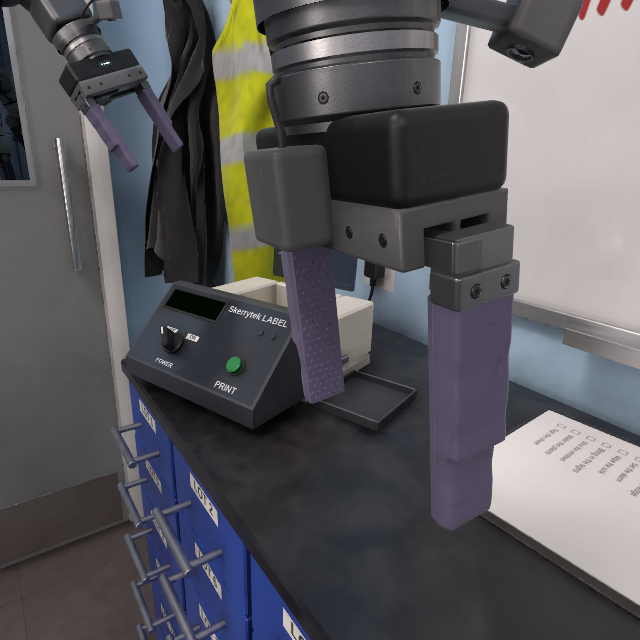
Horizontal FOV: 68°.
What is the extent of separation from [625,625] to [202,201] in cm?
121.3

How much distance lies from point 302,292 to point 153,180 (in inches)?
46.97

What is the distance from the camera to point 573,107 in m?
0.521

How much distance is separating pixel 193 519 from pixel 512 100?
0.615 meters

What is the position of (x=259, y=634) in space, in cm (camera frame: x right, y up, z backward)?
(-5.1, -26.5, -39.7)

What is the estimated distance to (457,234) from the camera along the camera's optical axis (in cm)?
14.4

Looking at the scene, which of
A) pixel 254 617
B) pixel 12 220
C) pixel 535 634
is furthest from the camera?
pixel 12 220

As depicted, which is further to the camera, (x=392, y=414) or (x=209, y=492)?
(x=392, y=414)

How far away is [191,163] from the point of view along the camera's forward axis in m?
1.230

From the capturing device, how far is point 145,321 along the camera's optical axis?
5.287 feet

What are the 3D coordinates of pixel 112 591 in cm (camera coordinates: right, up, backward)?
(-61.9, -81.0, -140.6)

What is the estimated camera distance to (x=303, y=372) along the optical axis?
28.0 centimetres

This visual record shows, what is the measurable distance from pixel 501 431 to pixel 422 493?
0.266 metres

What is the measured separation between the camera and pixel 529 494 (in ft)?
1.352

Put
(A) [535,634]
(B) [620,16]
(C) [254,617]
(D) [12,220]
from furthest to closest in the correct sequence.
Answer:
(D) [12,220] → (B) [620,16] → (C) [254,617] → (A) [535,634]

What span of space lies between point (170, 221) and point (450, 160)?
1.194 meters

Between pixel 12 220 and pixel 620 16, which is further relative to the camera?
pixel 12 220

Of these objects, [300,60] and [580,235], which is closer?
[300,60]

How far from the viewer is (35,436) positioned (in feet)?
4.626

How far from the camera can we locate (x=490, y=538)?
368 millimetres

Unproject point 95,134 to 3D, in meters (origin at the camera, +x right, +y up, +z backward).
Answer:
(-0.604, 0.499, -1.268)

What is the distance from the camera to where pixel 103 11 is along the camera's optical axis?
0.641 m

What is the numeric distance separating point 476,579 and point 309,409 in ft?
0.862
